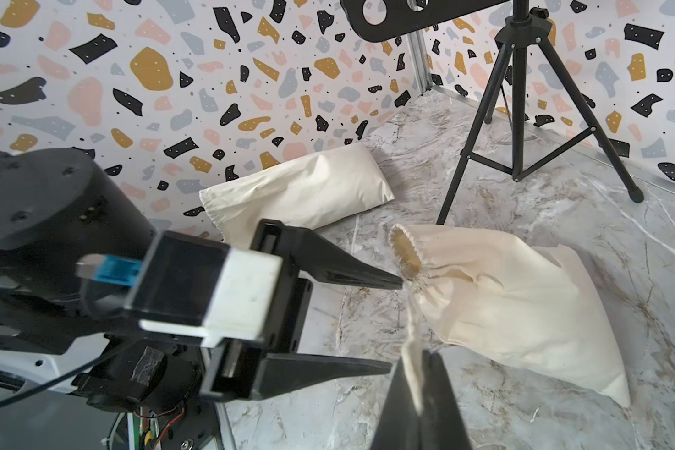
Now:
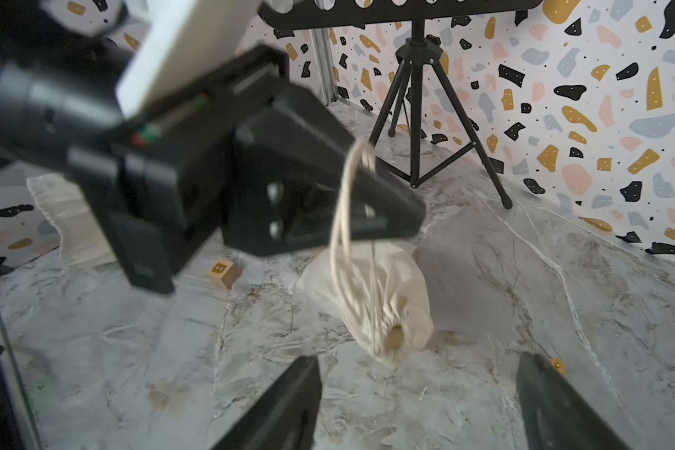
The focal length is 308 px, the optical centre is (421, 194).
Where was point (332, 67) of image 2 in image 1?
[425, 55]
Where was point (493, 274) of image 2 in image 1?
[619, 284]
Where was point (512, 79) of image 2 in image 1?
[644, 40]
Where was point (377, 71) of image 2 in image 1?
[472, 53]
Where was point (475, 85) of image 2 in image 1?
[591, 54]
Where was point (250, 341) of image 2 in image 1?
[364, 334]
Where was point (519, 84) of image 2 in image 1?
[655, 45]
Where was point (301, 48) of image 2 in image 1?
[395, 41]
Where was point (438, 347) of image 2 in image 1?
hidden
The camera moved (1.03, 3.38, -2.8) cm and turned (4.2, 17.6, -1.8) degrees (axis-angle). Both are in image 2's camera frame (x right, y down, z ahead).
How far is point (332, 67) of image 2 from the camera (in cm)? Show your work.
In image 1: (425, 55)
Lens distortion: small, but non-square pixels can throw off triangulation
Estimated depth ≈ 85.3 cm
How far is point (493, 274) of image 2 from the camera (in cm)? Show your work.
In image 1: (619, 284)
Lens distortion: small
With the camera's turn undone = (619, 284) rotated by (-4.2, -17.6, 1.8) degrees = (504, 300)
Disparity in y = 300 - 274 = 26 px
Pixels from centre = 300 - 194 = 106 px
Depth = (focal length × move down - pixels from centre × move ahead) / disparity = (308 × 3.38 - 106 × (-2.8)) / 26 = (1041.04 - (-296.8)) / 26 = 1337.84 / 26 = 51.5 cm
